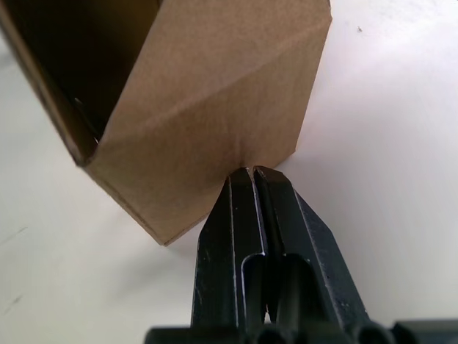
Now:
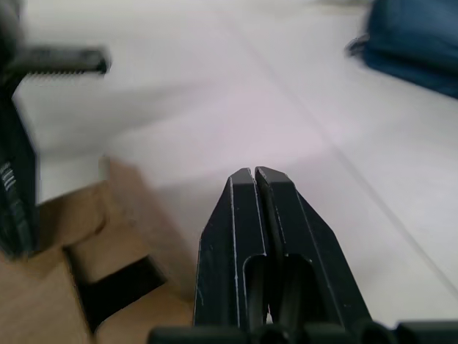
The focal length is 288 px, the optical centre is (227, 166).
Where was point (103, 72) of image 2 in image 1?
out of view
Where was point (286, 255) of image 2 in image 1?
on the gripper
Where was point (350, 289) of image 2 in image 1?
on the gripper
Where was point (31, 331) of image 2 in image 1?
moved
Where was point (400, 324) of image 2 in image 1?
on the gripper
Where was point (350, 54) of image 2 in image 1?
out of view
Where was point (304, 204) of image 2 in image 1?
on the gripper
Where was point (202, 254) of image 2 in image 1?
on the gripper
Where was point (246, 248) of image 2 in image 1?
on the gripper
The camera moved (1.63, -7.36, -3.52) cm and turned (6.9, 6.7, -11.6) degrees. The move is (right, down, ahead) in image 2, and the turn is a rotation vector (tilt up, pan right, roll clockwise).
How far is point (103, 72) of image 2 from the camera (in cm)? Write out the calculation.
Match in image 1: out of view, so can't triangulate
Estimated depth: about 15.5 cm
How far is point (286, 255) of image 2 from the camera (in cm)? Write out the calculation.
Match in image 1: it moves with the camera, so can't triangulate
Estimated depth: about 5.9 cm
